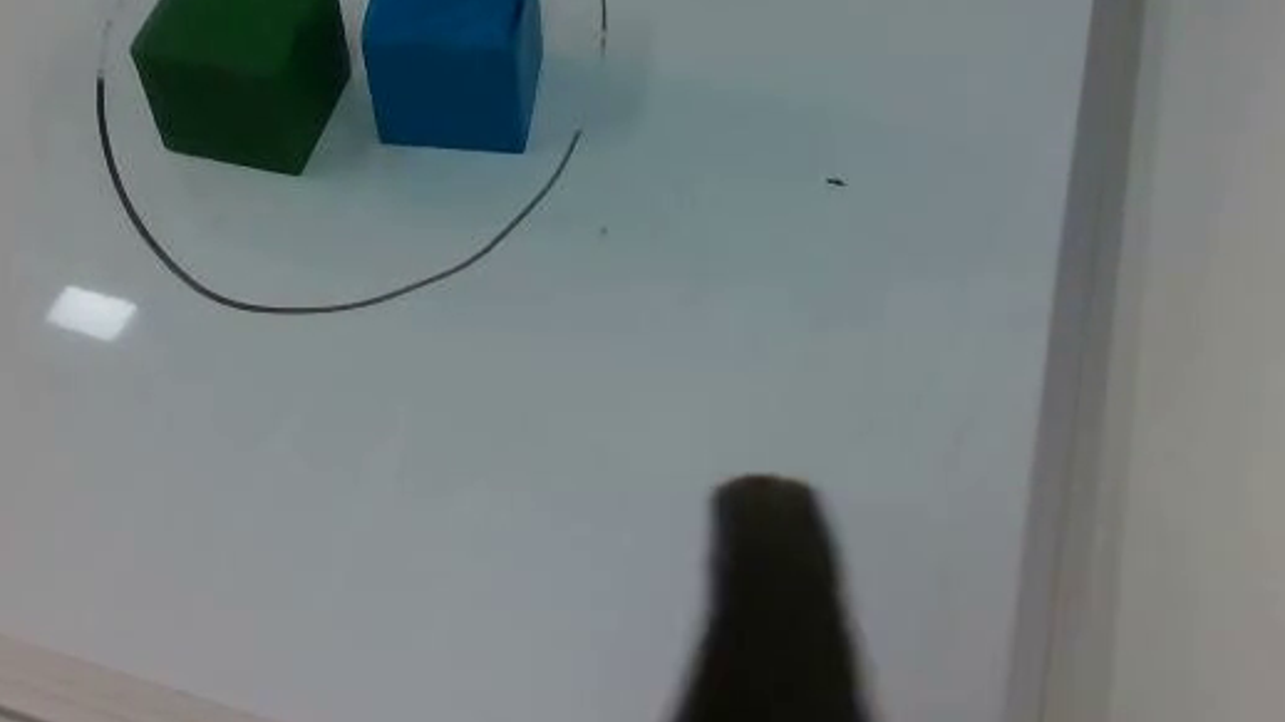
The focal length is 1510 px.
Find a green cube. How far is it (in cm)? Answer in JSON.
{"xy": [244, 55], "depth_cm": 45.8}
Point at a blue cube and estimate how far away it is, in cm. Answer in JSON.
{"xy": [455, 40], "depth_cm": 45.3}
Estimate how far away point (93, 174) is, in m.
0.497
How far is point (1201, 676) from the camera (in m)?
0.375
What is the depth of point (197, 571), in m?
0.403
